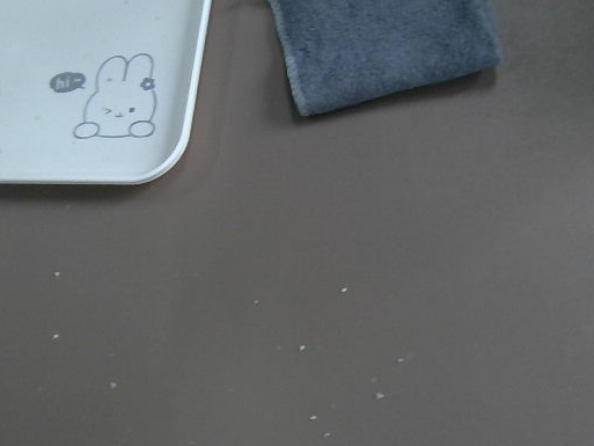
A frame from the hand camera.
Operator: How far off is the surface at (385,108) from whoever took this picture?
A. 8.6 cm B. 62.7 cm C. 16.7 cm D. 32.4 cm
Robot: D. 32.4 cm
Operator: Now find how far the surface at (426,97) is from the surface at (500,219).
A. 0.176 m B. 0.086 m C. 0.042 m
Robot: B. 0.086 m
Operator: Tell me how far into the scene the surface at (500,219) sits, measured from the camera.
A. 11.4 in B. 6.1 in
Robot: A. 11.4 in
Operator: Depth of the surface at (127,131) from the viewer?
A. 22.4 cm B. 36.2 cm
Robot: B. 36.2 cm
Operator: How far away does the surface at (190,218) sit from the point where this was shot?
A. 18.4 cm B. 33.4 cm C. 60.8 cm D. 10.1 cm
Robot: B. 33.4 cm
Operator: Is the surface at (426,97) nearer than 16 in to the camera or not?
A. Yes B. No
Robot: A. Yes
